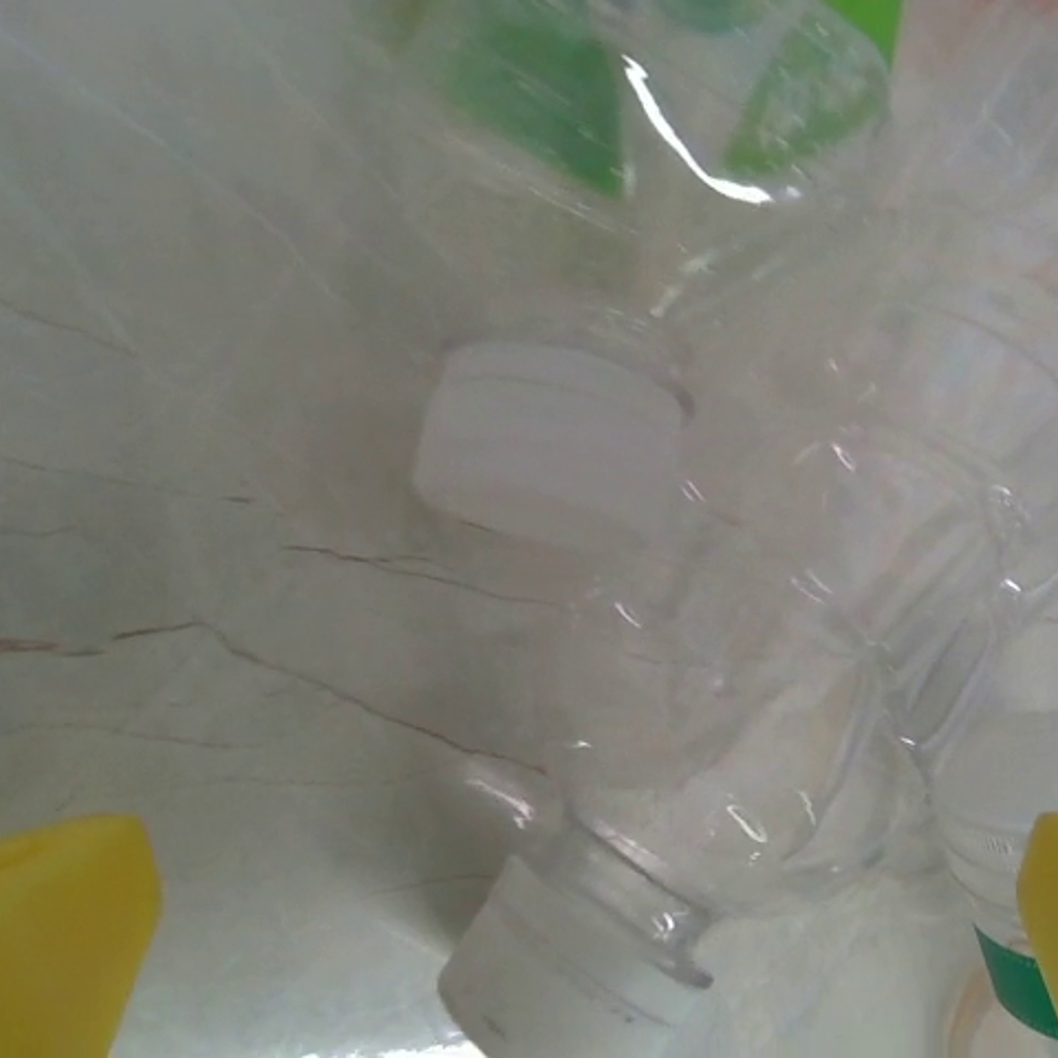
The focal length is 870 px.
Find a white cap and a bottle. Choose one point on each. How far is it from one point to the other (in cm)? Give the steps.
White cap: at (545, 439), depth ≈ 9.8 cm
Bottle: at (1021, 765), depth ≈ 16.1 cm
Offset across the image ≈ 10.2 cm
Depth offset = 16.1 - 9.8 = 6.3 cm
Total distance = √(offset across the image² + depth offset²) = √(10.2² + 6.3²) = 12.0 cm
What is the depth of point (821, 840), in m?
0.17
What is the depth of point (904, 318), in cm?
19.1
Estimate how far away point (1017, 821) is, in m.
0.15
